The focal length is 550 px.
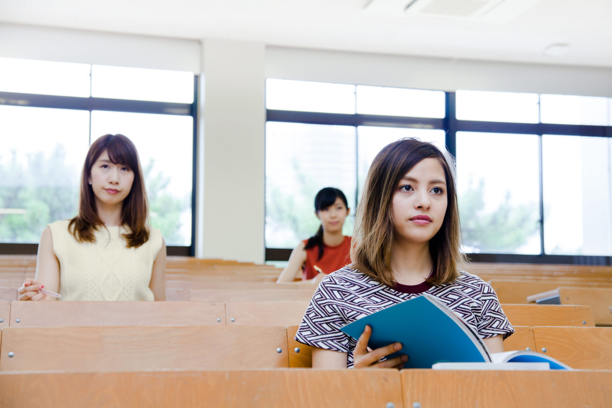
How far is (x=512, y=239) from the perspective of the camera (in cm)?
747

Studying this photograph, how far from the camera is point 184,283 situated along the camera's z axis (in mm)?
2926

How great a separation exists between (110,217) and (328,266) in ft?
5.06

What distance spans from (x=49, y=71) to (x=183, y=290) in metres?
5.01

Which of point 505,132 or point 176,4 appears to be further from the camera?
point 505,132

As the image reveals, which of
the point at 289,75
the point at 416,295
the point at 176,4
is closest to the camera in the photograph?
the point at 416,295

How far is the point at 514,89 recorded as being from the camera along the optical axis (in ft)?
24.4

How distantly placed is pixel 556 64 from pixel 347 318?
7.47 meters

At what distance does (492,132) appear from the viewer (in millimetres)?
7520

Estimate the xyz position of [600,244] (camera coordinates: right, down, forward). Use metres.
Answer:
(4.13, 0.58, 7.67)

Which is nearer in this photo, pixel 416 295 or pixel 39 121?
pixel 416 295

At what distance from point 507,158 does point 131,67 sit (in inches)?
200

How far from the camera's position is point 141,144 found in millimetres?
6598

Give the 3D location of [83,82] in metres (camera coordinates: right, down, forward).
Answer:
(-2.63, -1.44, 6.45)

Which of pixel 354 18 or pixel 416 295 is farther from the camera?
pixel 354 18

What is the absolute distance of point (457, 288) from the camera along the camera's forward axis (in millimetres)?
1316

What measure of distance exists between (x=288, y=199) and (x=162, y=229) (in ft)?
5.23

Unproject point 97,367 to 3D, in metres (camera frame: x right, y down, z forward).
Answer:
(-0.49, 0.38, 1.28)

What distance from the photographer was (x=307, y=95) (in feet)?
23.1

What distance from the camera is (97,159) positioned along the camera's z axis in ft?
6.42

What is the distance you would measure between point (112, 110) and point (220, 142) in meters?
1.34

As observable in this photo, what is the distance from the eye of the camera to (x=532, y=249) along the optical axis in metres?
7.50

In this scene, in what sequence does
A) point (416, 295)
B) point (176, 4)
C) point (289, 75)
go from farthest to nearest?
point (289, 75) → point (176, 4) → point (416, 295)
